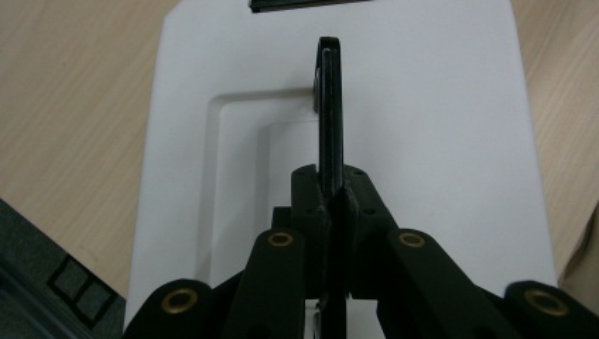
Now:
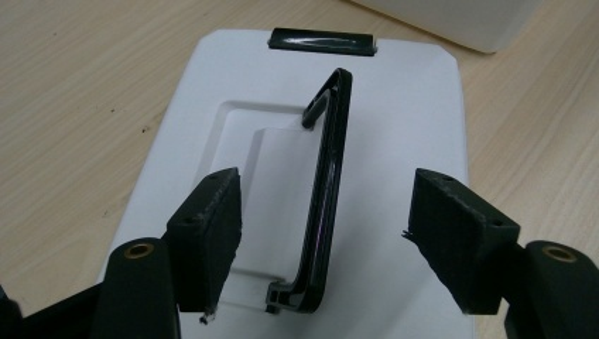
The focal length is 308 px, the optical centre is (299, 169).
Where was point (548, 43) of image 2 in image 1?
[516, 13]
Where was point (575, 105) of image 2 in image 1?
[536, 73]
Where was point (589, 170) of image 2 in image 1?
[545, 129]
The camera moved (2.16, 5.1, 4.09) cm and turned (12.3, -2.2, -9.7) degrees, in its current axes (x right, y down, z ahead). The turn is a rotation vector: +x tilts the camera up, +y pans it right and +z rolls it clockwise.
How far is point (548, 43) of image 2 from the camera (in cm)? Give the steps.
Match in image 1: (516, 13)
Lens distortion: small
Without the rotation = (516, 13) rotated by (-12.3, 2.2, 9.7) degrees = (535, 122)
Parallax in y = 122 − 43 = 79 px
Pixels from centre = 122 − 169 = -47 px
Depth = (focal length × move down − pixels from centre × move ahead) ÷ parallax = (308 × 5.1 − (-47) × 4.09) ÷ 79 = (1570.8 − (-192.23)) ÷ 79 = 1763.03 ÷ 79 = 22.3 cm
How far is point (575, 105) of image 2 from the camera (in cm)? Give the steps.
Match in image 1: (536, 73)
Lens distortion: small
Without the rotation = (536, 73) rotated by (-12.3, 2.2, 9.7) degrees = (555, 182)
Parallax in y = 182 − 105 = 77 px
Pixels from centre = 182 − 169 = 13 px
Depth = (focal length × move down − pixels from centre × move ahead) ÷ parallax = (308 × 5.1 − 13 × 4.09) ÷ 77 = (1570.8 − 53.17) ÷ 77 = 1517.63 ÷ 77 = 19.7 cm
